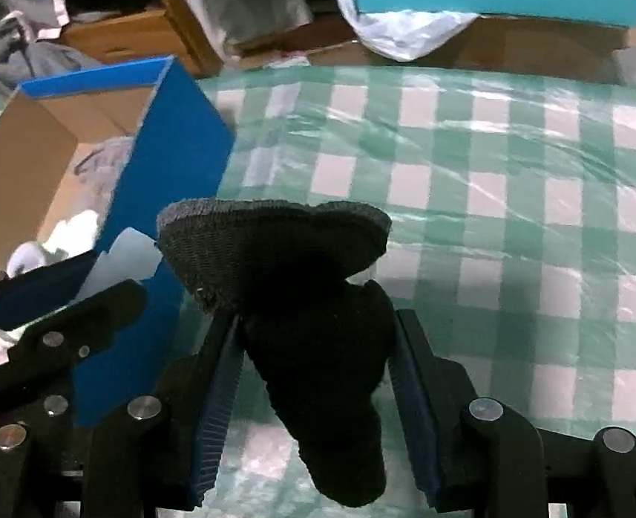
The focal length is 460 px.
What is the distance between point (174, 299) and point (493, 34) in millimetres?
462

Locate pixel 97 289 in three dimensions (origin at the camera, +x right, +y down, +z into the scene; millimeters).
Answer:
(-89, 14, 170)

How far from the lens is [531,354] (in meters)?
0.281

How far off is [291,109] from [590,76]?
447mm

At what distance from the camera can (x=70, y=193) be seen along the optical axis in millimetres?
445

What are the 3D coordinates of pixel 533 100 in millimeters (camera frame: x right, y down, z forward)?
(175, -123, 324)

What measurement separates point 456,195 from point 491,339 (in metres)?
0.110

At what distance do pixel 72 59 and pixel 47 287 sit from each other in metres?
1.007

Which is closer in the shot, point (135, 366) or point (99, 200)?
point (135, 366)

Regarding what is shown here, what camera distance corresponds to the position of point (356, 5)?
0.489 m

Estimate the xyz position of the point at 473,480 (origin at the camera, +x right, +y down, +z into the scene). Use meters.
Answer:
(0.025, 0.037, 0.066)

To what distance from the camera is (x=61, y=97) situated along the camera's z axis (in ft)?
1.259

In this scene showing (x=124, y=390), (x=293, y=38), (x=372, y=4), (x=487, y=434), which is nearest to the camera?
(x=487, y=434)

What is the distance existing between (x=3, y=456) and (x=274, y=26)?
888 mm

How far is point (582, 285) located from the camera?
0.941 ft

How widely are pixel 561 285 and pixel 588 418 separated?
0.316 ft

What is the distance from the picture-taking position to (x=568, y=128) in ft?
1.030

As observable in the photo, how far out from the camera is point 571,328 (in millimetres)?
279

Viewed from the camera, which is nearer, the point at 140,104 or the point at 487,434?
the point at 487,434

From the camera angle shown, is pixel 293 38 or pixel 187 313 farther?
pixel 293 38

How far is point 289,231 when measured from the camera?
107 mm

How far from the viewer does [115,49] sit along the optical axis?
90.6cm

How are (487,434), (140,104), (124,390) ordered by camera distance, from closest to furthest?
1. (487,434)
2. (124,390)
3. (140,104)
